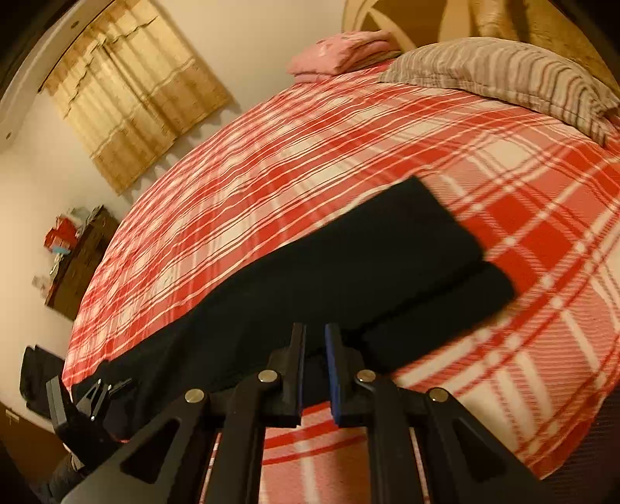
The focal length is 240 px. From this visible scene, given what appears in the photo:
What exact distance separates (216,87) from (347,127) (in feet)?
6.510

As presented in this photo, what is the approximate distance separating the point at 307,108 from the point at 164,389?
2.405 ft

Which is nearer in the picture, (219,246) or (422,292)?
(422,292)

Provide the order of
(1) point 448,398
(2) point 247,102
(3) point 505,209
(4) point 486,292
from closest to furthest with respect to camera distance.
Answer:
1. (1) point 448,398
2. (4) point 486,292
3. (3) point 505,209
4. (2) point 247,102

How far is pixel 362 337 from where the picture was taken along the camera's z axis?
125 millimetres

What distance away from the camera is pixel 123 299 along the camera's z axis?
43.4 centimetres

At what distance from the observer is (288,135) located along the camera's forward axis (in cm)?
50.1

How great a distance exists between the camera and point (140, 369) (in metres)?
0.252

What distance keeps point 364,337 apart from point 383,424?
0.241 ft

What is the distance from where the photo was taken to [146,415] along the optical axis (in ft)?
0.628

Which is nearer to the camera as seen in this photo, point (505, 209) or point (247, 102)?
point (505, 209)

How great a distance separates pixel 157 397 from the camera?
0.648 feet

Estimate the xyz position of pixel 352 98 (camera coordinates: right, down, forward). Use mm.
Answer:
(104, -428, 492)

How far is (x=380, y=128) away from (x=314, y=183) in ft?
0.546

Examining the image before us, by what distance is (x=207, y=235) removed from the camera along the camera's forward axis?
37.7cm

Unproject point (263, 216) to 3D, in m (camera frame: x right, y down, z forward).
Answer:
(-0.068, -0.070, 0.324)

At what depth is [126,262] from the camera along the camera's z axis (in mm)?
578

